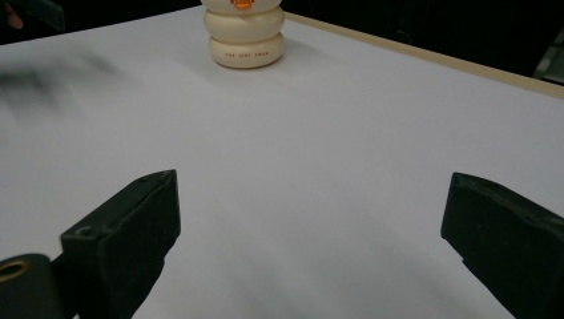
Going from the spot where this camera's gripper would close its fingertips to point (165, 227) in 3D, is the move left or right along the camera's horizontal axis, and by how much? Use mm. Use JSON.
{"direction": "left", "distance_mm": 42}

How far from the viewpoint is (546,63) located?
1290 mm

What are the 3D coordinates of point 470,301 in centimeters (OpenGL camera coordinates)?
(9.8, -7.4, -15.0)

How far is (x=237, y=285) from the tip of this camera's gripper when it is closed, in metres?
0.09

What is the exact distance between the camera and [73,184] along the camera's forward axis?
0.22 meters

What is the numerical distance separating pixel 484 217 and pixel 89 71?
449mm

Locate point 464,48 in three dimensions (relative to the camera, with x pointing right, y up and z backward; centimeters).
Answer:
(87.7, 53.0, -137.2)

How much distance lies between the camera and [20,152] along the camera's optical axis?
252 millimetres

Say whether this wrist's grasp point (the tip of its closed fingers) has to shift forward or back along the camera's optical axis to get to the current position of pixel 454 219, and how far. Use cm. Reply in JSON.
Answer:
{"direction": "back", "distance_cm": 2.9}

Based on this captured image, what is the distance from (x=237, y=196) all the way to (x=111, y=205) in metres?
0.14

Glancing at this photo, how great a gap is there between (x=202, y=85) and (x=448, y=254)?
0.29 meters

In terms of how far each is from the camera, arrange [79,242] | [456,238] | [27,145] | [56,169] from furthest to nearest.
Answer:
[27,145] → [56,169] → [456,238] → [79,242]

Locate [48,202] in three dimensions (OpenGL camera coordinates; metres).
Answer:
(-0.168, -0.031, -0.207)

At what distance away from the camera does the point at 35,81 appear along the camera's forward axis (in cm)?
35.6

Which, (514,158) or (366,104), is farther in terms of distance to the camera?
(366,104)

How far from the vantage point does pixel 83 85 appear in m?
0.35

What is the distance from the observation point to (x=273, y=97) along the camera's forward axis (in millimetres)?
317

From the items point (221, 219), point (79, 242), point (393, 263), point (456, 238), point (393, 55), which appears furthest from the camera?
point (393, 55)

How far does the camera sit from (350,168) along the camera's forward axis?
229 millimetres

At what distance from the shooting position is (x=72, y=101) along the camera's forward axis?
12.50 inches

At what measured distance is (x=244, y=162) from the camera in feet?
0.78

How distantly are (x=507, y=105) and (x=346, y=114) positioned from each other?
0.556 feet

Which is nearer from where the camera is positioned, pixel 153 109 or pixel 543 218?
pixel 543 218

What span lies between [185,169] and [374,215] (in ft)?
0.48

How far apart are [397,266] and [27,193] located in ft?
0.86

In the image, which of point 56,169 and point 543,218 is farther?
point 56,169

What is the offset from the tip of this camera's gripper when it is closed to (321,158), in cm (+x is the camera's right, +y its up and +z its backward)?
(2.4, 0.7, -12.6)
